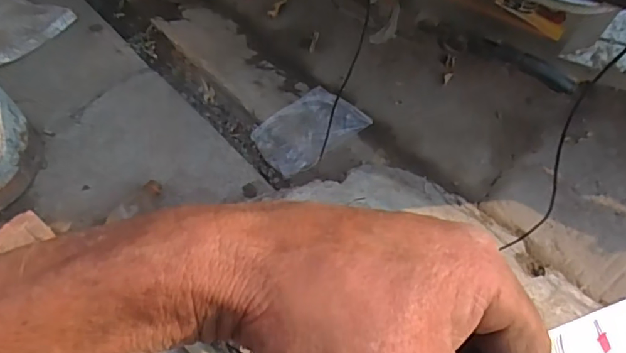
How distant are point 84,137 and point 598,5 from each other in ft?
3.158

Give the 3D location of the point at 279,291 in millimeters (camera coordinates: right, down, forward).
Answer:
(-10, 32, 137)

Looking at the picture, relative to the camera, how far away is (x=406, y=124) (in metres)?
0.984

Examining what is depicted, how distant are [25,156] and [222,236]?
3.223 ft

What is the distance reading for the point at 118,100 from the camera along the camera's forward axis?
1.085 meters

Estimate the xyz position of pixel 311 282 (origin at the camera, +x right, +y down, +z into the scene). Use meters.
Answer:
(0.000, 0.030, 0.138)

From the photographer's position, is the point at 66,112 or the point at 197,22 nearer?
the point at 66,112

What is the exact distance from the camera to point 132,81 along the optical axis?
1116 millimetres

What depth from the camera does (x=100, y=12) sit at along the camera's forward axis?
4.239 feet

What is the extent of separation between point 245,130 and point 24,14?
0.702 meters

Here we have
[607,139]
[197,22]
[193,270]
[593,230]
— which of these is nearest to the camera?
[193,270]

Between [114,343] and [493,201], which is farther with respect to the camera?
[493,201]

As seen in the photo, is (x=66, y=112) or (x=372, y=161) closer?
(x=372, y=161)

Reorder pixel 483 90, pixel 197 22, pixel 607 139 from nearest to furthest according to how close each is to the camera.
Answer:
pixel 607 139 < pixel 483 90 < pixel 197 22

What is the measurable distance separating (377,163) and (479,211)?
0.669 ft

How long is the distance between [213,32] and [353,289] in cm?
113.7

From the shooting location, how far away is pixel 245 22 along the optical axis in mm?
1186

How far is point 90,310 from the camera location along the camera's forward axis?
14.3 centimetres

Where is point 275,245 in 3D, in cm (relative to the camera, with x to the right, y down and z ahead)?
(-1.1, 2.1, 14.6)

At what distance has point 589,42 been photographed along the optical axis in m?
0.766

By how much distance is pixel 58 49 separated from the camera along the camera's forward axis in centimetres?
121.3

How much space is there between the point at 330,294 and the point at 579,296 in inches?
30.17

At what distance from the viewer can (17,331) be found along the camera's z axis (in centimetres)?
14.0
